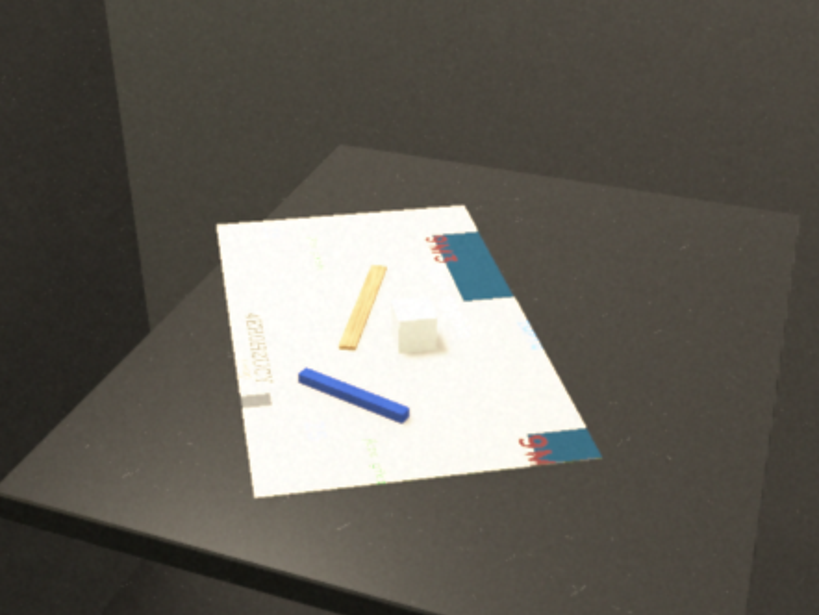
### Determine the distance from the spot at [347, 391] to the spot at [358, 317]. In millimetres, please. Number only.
131

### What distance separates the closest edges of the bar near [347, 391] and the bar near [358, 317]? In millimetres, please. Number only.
52

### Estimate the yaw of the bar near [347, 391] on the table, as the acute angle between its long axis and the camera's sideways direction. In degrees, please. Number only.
32

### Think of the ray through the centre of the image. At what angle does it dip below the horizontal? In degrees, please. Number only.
31

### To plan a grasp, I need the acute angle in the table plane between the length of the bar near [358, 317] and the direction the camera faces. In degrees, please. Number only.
9

